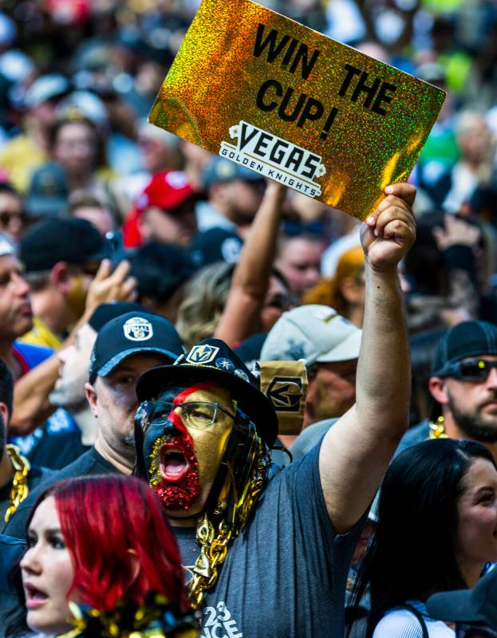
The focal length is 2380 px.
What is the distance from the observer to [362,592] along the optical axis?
25.2 ft

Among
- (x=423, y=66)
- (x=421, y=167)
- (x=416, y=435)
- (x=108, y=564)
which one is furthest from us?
(x=423, y=66)

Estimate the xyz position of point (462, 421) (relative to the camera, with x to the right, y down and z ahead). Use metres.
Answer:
(0.91, 0.44, 10.16)

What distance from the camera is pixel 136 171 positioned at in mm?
22875

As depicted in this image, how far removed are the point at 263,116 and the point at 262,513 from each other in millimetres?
1138

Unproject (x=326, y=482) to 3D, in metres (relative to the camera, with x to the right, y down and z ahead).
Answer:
(0.22, 0.45, 6.55)

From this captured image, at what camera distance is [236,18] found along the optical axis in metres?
6.64

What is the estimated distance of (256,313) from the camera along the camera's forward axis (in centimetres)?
1120

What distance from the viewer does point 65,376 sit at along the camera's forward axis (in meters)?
9.90

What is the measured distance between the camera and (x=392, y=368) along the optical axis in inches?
248

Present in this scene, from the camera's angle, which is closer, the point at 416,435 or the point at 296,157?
the point at 296,157

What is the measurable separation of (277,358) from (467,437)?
1016 mm

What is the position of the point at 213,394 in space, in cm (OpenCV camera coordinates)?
(-11, 23, 713)

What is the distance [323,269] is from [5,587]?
36.3ft

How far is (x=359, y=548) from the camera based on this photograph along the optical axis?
877 cm

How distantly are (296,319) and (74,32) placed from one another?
22.1 metres

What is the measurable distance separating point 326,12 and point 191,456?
21.8 metres

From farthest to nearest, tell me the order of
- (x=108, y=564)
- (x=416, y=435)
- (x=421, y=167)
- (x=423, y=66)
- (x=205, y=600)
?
1. (x=423, y=66)
2. (x=421, y=167)
3. (x=416, y=435)
4. (x=205, y=600)
5. (x=108, y=564)

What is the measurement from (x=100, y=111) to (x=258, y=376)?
48.6ft

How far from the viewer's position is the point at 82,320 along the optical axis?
10812mm

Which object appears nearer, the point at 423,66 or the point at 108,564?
the point at 108,564

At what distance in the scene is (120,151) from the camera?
2380 cm

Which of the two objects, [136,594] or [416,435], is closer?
[136,594]
